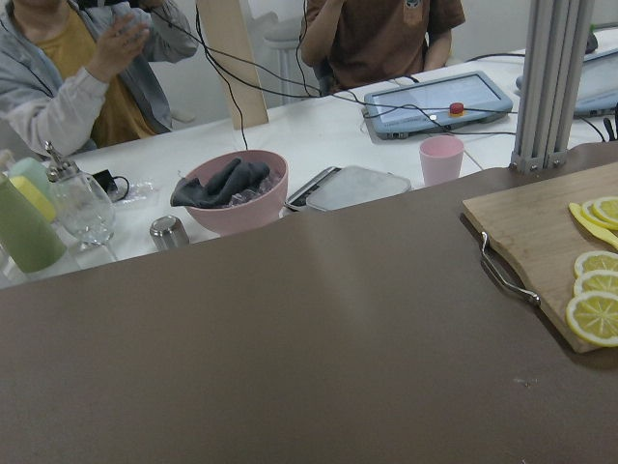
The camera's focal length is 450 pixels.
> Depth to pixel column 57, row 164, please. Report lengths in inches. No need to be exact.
Around 27 in.
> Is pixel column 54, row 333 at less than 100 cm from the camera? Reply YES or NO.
YES
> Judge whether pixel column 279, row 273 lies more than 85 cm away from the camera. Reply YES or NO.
NO
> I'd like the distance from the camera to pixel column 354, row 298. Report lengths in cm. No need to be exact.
Approximately 46 cm.
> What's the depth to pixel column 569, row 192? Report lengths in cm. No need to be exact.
Looks like 50 cm.
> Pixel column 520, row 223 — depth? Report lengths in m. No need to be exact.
Pixel column 520, row 223 sits about 0.48 m away.
